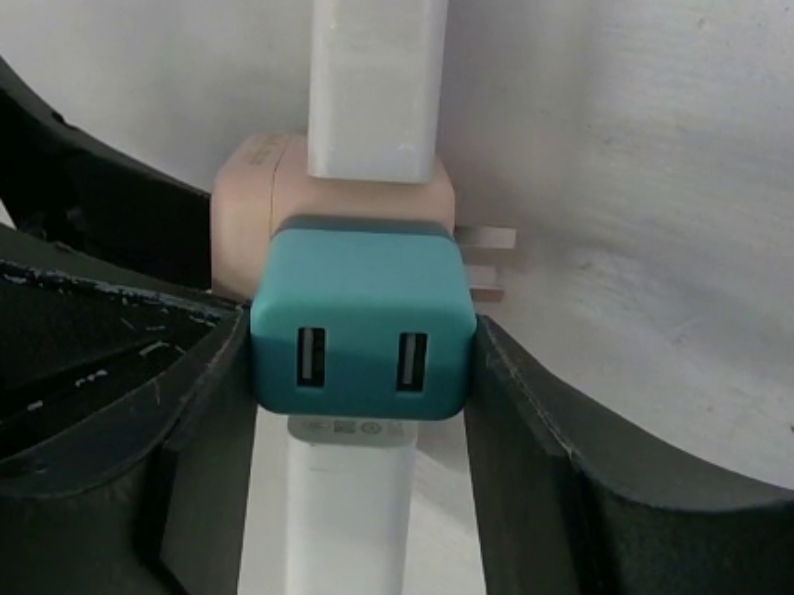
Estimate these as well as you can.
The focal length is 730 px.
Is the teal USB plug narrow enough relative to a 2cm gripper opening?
no

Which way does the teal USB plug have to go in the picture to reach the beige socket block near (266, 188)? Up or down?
up

